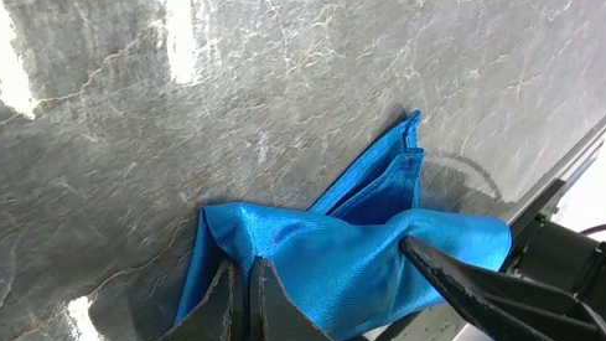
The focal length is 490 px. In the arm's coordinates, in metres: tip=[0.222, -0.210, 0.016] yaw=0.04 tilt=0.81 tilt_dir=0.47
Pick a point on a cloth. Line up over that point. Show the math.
Cloth: at (341, 265)
Where the gripper would land: (223, 252)
Gap right in the picture ≈ 0.044 m
Gap up in the picture ≈ -0.022 m
Picture right, in the arm's axes = (cos(yaw), sin(yaw)) = (cos(0.04), sin(0.04)) = (0.999, 0.040)
Picture up, in the arm's axes = (-sin(yaw), cos(yaw)) = (-0.040, 0.999)
Move = gap right * picture right + gap up * picture up = 0.044 * (0.999, 0.040) + (-0.022) * (-0.040, 0.999) = (0.045, -0.020) m
Target = tip + move = (0.222, -0.210) + (0.045, -0.020) = (0.267, -0.230) m
Distance to move = sqrt(0.045^2 + (-0.020)^2) = 0.049 m
Lined up already (within 0.02 m)? 0.049 >= 0.02, so no
